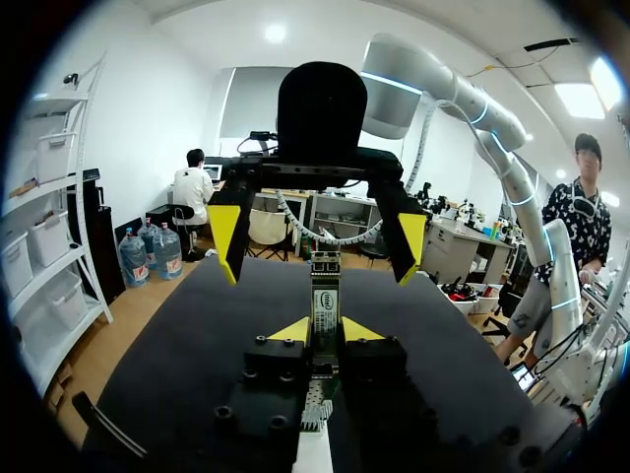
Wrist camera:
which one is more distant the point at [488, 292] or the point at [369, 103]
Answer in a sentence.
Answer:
As for the point at [488, 292] and the point at [369, 103], the farther away is the point at [488, 292].
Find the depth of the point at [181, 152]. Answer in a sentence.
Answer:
The point at [181, 152] is at a depth of 2.18 m.
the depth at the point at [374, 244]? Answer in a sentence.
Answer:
The range from the camera to the point at [374, 244] is 2.14 m.
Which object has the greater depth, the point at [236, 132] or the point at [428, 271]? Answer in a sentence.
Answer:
Ranking the point at [236, 132] and the point at [428, 271] by depth, the farther comes out as the point at [236, 132].
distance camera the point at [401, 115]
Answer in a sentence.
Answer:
The point at [401, 115] sits 0.24 m from the camera.
